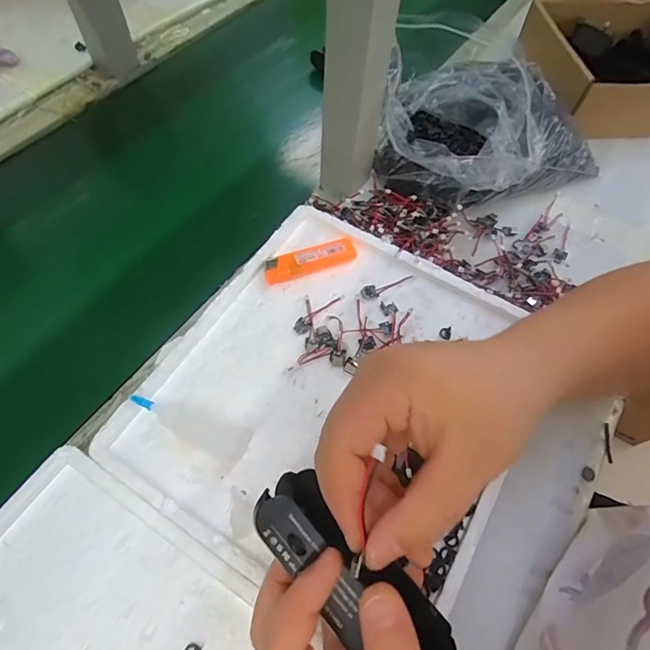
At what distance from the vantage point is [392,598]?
16.5 centimetres

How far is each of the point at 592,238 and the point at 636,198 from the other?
8.7cm

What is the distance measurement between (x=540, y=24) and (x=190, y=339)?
54.0cm

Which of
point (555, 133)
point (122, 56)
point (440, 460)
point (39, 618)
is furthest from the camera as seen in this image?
point (122, 56)

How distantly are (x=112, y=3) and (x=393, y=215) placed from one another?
0.41m

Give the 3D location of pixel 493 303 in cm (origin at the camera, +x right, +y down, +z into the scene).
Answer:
(14.0, -1.8, 35.7)

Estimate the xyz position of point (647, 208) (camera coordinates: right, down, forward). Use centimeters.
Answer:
(34.6, -12.5, 46.0)

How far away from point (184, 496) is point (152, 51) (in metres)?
0.57

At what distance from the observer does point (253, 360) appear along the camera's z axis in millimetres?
334

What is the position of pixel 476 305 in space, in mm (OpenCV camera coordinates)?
(126, -16, 356)

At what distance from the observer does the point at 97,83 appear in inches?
20.37

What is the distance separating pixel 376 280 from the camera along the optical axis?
0.37 meters

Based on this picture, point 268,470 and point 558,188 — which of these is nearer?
point 268,470

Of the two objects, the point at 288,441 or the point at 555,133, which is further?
the point at 555,133

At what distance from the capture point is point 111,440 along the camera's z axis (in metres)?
0.30

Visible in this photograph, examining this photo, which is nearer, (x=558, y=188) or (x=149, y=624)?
(x=149, y=624)

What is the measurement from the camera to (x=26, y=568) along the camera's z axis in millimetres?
263

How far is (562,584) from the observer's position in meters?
0.27

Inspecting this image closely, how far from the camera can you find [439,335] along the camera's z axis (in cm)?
34.7

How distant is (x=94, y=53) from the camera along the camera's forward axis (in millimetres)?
515

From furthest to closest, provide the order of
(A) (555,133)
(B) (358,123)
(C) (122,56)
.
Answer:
(C) (122,56)
(A) (555,133)
(B) (358,123)

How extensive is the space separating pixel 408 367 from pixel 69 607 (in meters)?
0.25

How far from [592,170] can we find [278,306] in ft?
1.25
